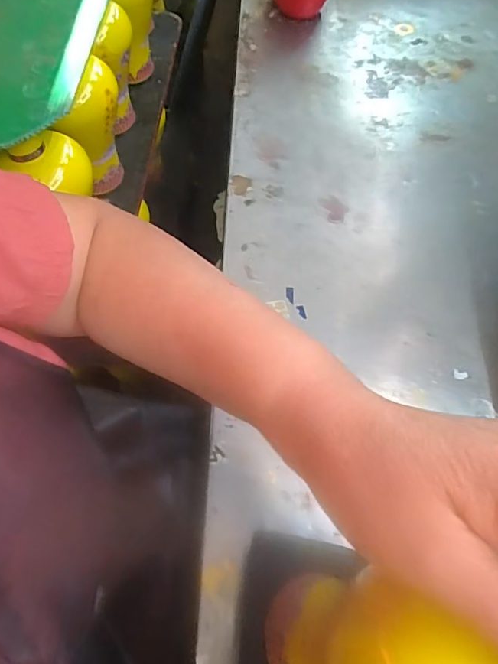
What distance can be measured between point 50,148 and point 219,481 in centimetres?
36.1

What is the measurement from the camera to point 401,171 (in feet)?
1.953

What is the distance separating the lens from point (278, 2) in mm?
717

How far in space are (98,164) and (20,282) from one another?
38.6 centimetres

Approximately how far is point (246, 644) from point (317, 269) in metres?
0.336

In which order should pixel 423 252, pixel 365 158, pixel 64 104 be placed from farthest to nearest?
1. pixel 365 158
2. pixel 423 252
3. pixel 64 104

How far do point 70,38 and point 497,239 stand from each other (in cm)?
49.0

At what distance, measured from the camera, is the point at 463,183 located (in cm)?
59.2

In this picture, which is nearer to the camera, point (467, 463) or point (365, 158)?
point (467, 463)

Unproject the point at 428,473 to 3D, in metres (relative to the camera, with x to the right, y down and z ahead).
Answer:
(0.055, 0.044, 0.168)

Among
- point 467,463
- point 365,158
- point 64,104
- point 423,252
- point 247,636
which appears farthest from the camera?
point 365,158

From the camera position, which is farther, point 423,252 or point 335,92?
point 335,92

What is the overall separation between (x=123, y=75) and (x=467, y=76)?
47.2 centimetres

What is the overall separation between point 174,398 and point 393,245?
28.5 centimetres

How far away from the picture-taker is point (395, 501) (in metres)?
0.171

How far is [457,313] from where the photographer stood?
0.516m

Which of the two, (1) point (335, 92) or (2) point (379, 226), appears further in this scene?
(1) point (335, 92)

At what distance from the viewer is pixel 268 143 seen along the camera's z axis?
1.971 ft

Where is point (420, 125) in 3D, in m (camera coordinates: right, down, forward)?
(0.211, -0.267, 0.633)

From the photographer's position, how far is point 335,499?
7.57 inches

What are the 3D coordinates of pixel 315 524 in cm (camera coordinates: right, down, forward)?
(4.7, 15.0, 40.7)

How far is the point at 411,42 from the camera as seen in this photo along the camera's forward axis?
0.715 meters

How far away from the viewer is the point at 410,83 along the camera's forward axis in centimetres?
67.3
